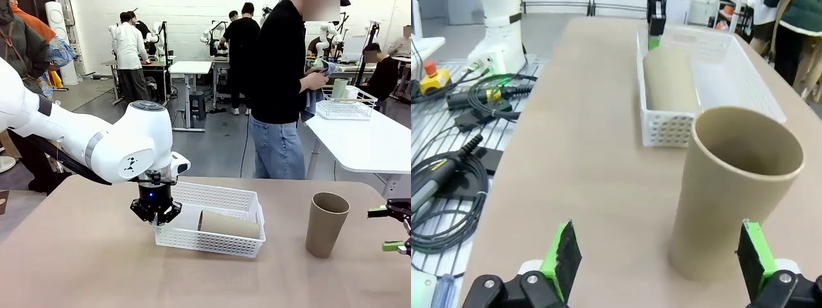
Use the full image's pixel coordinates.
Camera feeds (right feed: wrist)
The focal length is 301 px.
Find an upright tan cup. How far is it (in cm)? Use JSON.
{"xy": [735, 190], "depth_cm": 18.3}
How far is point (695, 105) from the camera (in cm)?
41.7
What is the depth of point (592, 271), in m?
0.271
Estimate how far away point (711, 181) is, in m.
0.191
